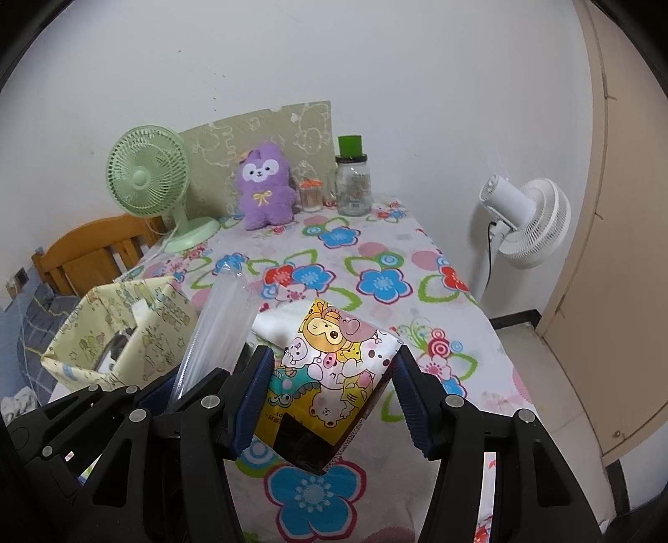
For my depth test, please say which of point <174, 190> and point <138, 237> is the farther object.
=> point <138, 237>
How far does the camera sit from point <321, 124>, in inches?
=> 22.6
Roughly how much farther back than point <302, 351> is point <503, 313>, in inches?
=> 37.8
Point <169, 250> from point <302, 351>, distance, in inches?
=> 23.9
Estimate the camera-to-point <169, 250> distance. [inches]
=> 21.9
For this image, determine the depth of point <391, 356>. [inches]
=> 4.3
